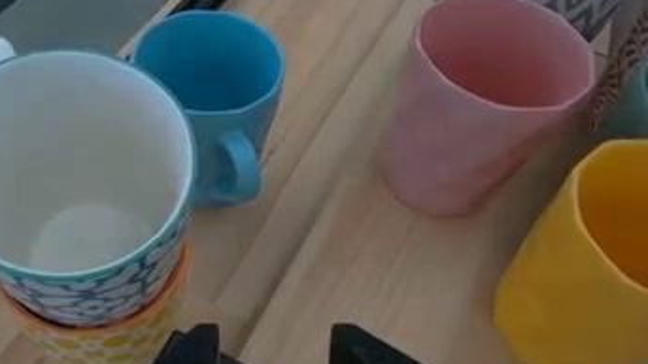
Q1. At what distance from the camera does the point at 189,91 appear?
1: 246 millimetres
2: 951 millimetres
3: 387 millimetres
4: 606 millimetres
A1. 3

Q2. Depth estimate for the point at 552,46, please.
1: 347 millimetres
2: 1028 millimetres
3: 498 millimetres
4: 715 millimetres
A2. 1

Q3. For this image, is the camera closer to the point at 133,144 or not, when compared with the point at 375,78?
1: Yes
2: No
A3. 1

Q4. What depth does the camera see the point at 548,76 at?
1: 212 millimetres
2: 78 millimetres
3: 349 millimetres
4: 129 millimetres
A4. 3

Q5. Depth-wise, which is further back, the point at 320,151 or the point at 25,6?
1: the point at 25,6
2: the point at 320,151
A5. 1

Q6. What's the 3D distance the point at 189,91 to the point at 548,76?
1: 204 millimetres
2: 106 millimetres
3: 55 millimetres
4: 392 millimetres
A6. 1

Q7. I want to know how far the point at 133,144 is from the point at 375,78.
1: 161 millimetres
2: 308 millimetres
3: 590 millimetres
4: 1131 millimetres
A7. 2

